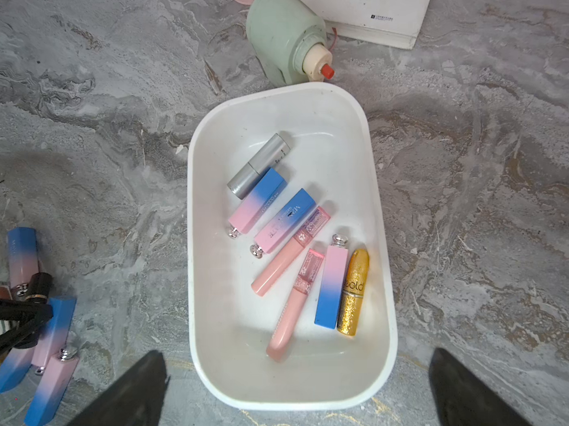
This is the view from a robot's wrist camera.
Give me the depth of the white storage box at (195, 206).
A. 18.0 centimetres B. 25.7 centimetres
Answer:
B
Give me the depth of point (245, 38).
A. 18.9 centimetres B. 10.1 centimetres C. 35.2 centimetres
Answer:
C
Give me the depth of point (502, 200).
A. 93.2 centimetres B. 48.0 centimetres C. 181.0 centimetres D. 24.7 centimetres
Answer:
D
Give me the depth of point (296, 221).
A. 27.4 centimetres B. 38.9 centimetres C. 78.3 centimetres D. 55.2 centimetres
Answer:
A
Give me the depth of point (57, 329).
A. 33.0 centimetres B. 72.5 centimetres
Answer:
A
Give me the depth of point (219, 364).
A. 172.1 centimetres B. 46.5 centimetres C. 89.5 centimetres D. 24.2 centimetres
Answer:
D
